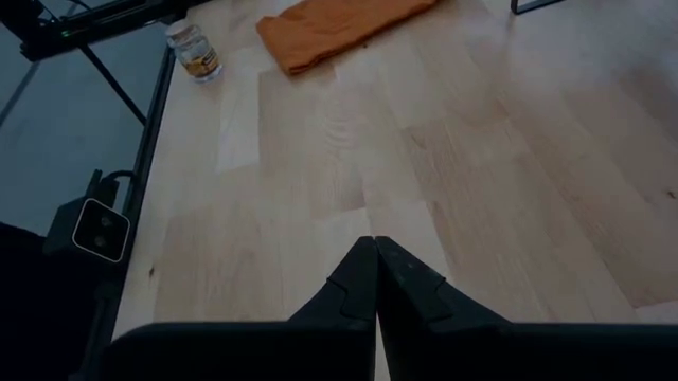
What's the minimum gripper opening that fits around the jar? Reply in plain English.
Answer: Around 4 centimetres across.
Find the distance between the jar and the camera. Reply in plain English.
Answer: Roughly 39 centimetres from the viewpoint.
